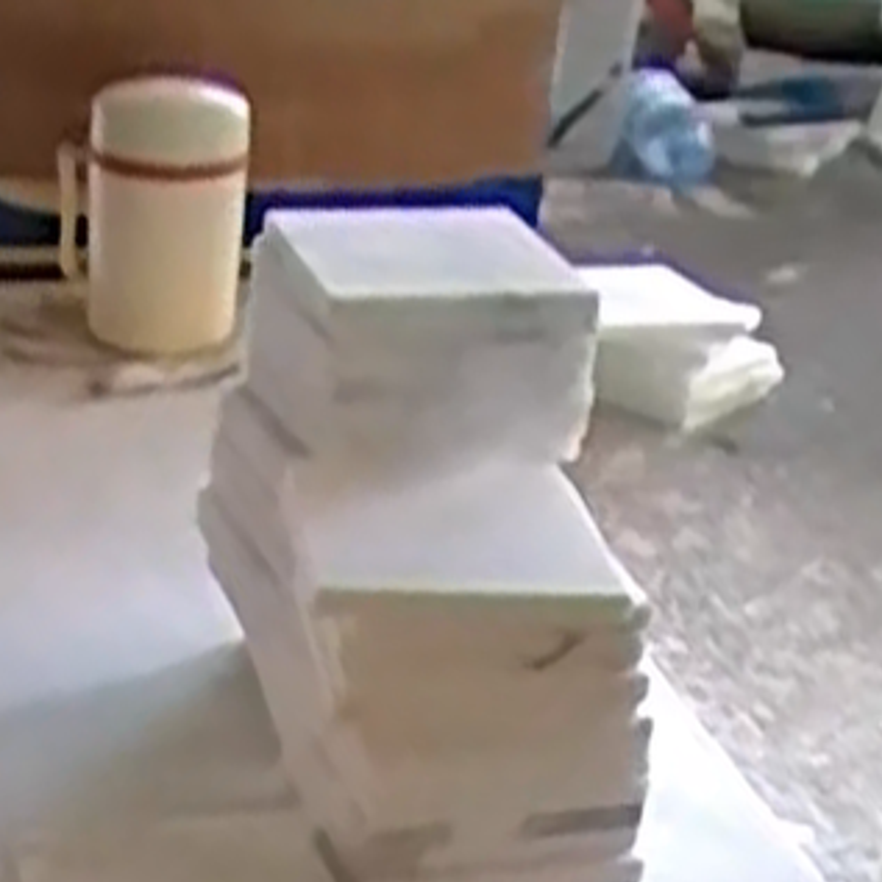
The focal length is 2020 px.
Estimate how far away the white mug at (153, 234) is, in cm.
118.9
